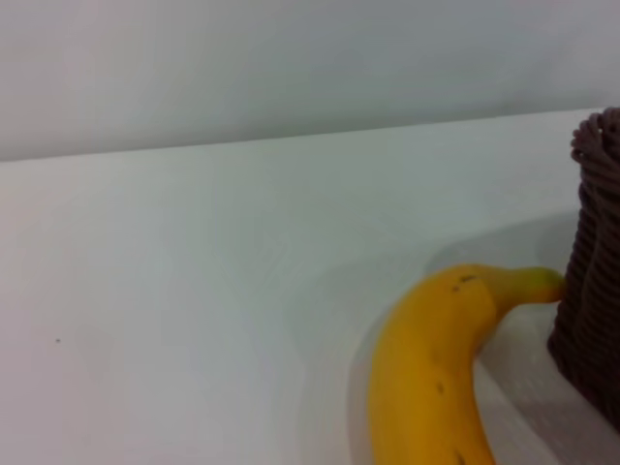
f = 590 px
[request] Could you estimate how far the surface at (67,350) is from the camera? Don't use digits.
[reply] twenty-four centimetres
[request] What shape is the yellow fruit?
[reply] It is long and curved, with a narrow stem at one end.
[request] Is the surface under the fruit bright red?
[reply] No, it's white.
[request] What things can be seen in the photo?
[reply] A banana and a dark brown ridged object are on a white surface in front of a pale wall.
